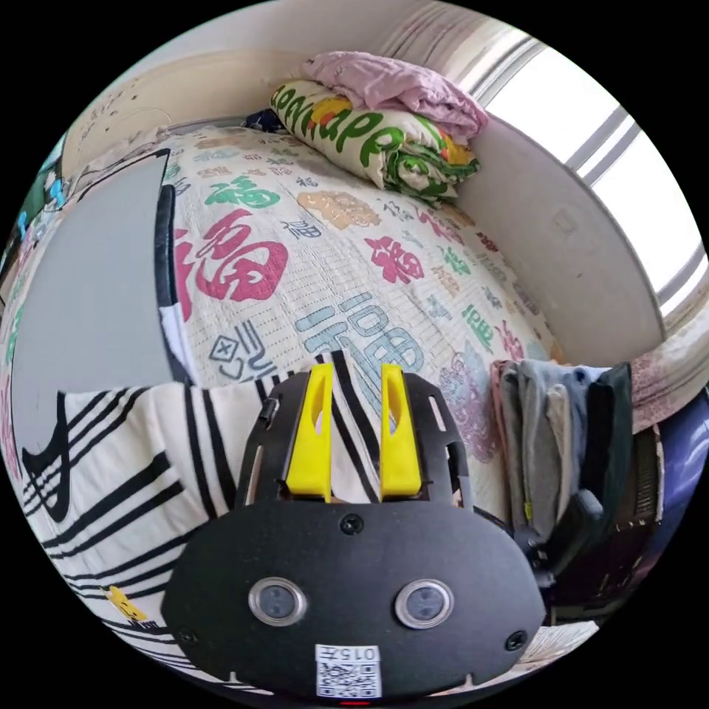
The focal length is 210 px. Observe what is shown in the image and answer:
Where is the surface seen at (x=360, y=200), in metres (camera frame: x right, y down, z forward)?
(0.009, -0.480, 0.506)

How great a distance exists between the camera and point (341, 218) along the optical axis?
0.418 meters

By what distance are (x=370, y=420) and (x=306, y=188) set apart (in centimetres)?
59.7

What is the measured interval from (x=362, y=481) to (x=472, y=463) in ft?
0.617

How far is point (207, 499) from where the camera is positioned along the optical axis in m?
0.134

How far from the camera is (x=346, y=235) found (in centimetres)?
39.1

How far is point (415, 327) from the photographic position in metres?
0.347

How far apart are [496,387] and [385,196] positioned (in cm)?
70.8

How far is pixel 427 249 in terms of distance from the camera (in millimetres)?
514

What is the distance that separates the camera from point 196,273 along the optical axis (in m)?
0.229

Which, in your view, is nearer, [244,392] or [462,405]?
[244,392]

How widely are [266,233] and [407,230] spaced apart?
399 mm

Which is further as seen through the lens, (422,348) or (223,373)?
(422,348)

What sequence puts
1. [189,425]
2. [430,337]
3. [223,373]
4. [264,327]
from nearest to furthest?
[189,425]
[223,373]
[264,327]
[430,337]

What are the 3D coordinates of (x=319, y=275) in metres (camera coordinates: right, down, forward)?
(-0.062, -0.138, 0.313)

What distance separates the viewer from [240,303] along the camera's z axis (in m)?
0.240

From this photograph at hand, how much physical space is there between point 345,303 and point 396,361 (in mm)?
118

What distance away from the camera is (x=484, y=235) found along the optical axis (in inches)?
33.47

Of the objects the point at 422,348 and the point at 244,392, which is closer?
the point at 244,392

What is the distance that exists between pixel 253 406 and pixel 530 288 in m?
1.219

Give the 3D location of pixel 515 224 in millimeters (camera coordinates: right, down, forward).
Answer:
(780, -684, 709)

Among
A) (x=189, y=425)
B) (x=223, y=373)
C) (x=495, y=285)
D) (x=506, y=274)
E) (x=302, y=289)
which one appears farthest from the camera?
(x=506, y=274)

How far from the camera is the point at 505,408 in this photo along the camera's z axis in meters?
0.310
